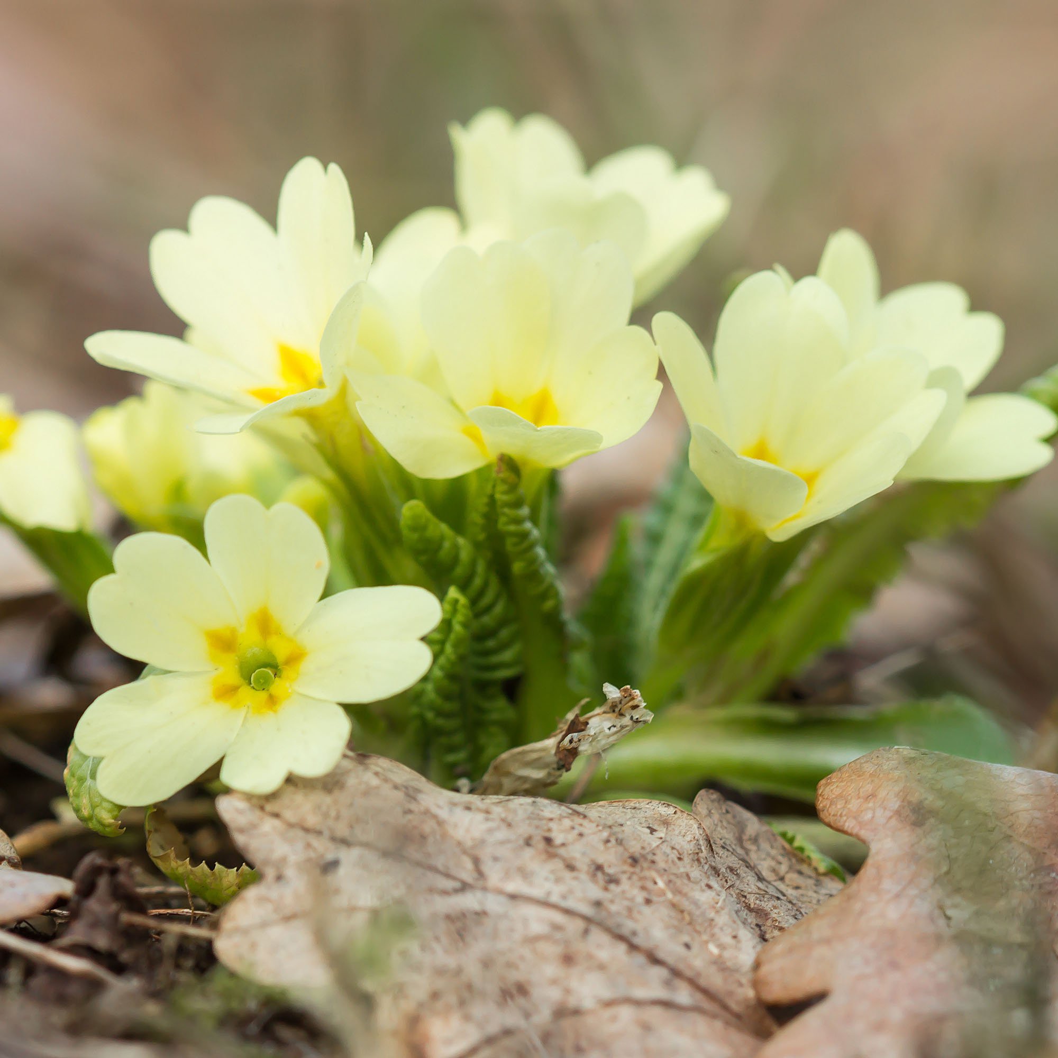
[request] How much distance separates the camera from the small twig at 566,745? Give it in mm.
[reply] 141 millimeters
[request] the depth at the yellow flower center at 254,663? Give it in mm.
[reply] 134 millimeters
[request] From where the camera is, is the spot at 365,831 the more distant one compared to the crinkled green leaf at 537,614? Return a boolean.
[reply] false
